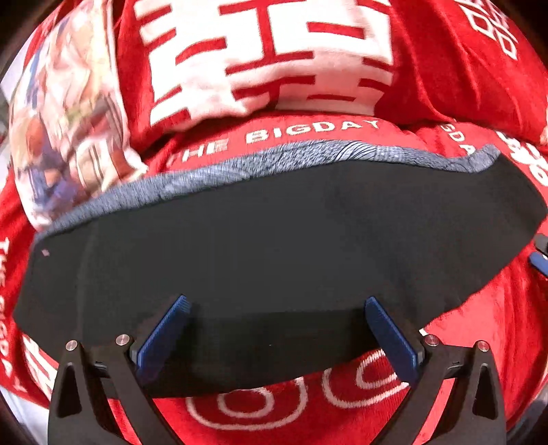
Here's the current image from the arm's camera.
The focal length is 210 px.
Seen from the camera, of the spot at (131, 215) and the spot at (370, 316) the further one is the spot at (131, 215).
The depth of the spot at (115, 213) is 17cm.
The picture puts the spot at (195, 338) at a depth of 12cm.
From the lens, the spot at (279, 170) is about 18cm away.
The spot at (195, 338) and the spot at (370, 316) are 11cm apart.
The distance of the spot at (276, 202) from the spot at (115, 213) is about 17cm.
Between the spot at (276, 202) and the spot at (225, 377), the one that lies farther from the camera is the spot at (276, 202).
